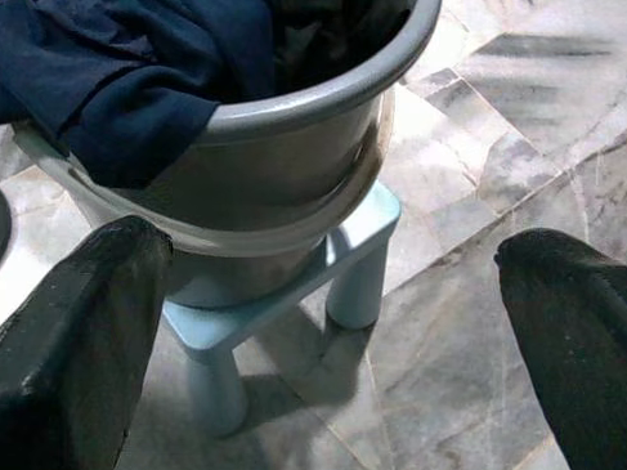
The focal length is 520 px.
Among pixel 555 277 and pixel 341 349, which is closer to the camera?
pixel 555 277

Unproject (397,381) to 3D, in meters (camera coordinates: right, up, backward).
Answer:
(0.123, -0.216, -0.775)

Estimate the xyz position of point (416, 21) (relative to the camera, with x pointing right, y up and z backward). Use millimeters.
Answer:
(55, 115, -283)

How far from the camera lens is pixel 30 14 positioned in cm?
23.3

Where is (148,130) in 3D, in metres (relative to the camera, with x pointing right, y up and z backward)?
(-0.072, 0.045, -0.225)

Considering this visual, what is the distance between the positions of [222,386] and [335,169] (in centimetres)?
34.9

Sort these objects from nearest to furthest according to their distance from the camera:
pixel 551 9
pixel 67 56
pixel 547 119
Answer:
pixel 67 56, pixel 547 119, pixel 551 9

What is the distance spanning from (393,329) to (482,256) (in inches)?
8.42

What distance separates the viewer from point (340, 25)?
316 mm

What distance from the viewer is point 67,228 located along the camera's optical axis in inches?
33.29

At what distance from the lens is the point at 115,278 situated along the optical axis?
0.073 metres

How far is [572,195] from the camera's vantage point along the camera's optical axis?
39.19 inches

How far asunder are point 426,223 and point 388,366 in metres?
0.271

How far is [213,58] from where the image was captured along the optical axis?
255 millimetres

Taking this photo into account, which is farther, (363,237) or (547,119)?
(547,119)

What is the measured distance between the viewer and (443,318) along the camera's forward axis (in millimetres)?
834

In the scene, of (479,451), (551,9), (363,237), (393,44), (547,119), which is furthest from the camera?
(551,9)

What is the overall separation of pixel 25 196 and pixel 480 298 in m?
0.779

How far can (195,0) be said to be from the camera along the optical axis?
25.9 cm

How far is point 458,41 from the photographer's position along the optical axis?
3.913 ft

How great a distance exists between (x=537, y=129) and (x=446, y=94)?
0.642ft

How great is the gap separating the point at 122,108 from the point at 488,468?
0.703 meters

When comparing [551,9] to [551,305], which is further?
[551,9]
